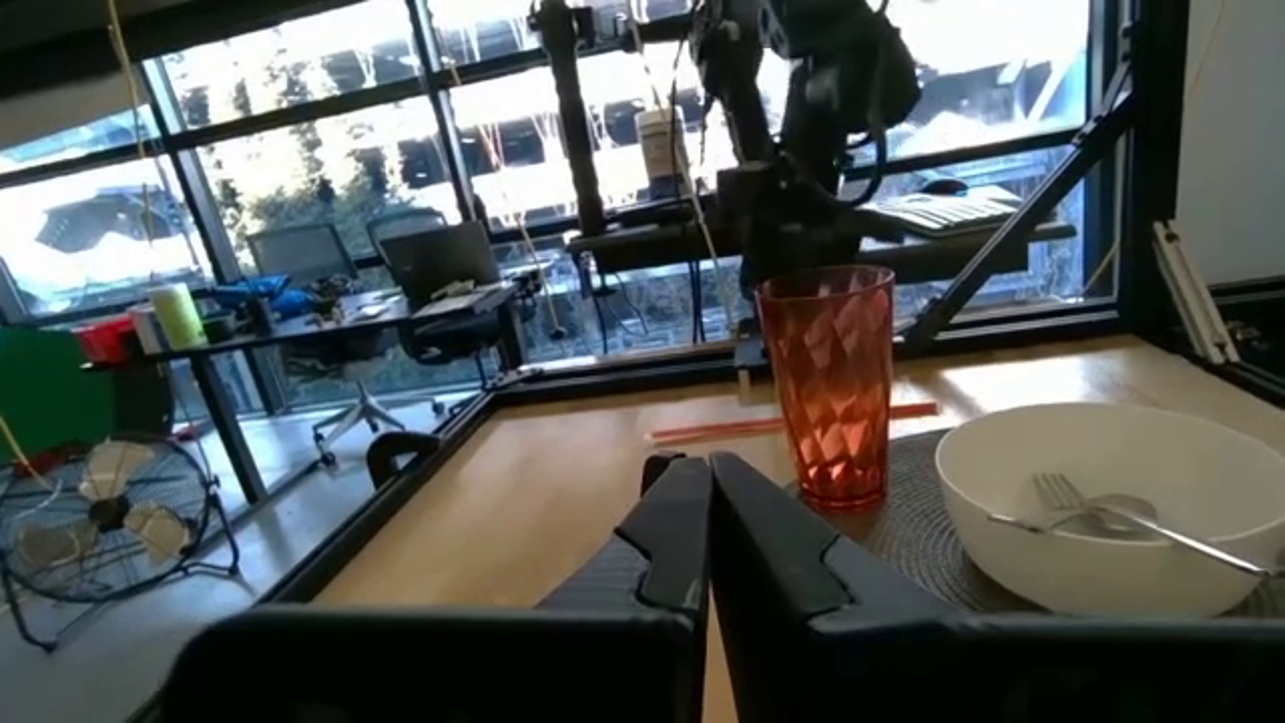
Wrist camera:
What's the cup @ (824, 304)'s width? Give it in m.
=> 0.075 m.
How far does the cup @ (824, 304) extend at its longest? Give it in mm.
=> 176 mm.
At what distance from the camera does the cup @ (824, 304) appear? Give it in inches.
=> 16.1 in.
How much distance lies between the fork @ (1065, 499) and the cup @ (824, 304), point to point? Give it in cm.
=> 19.7 cm.
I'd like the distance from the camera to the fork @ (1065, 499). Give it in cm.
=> 40.9 cm.
